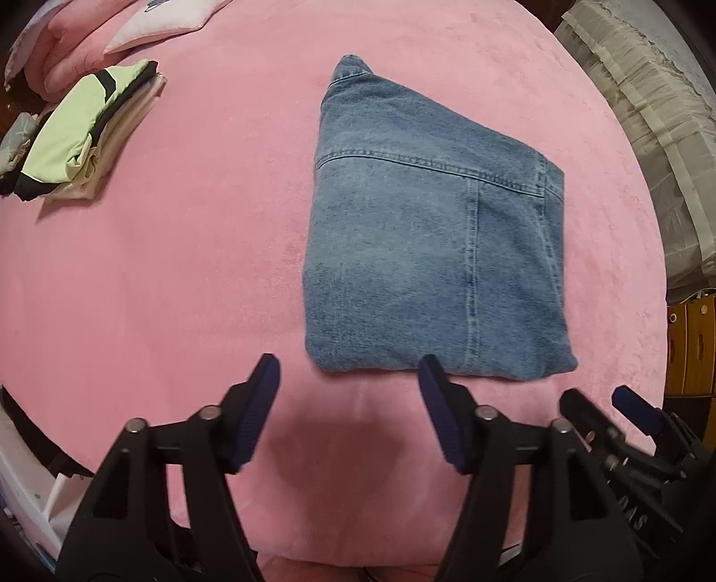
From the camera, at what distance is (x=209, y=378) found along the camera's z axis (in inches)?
11.02

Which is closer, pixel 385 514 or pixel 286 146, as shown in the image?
pixel 385 514

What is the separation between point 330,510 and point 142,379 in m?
0.295

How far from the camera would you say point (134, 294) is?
30.5 cm

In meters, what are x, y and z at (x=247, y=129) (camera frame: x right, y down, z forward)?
(-0.165, -0.250, 0.351)

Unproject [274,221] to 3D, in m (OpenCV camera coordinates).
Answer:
(-0.095, -0.082, 0.314)

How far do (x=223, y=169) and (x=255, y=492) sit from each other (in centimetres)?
42.7

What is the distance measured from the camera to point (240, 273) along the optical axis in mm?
303

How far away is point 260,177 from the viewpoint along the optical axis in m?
0.329

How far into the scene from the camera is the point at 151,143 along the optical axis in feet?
1.230

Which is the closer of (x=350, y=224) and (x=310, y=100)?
(x=350, y=224)

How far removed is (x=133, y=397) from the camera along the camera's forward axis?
0.906 ft

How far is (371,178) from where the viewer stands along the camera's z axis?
0.809ft

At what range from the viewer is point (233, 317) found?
0.293 metres

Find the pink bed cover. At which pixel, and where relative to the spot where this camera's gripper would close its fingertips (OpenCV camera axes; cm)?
[170, 269], offset (-24.6, -6.3, 18.0)

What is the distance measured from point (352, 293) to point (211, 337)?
0.186 metres

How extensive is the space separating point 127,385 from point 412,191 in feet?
1.488
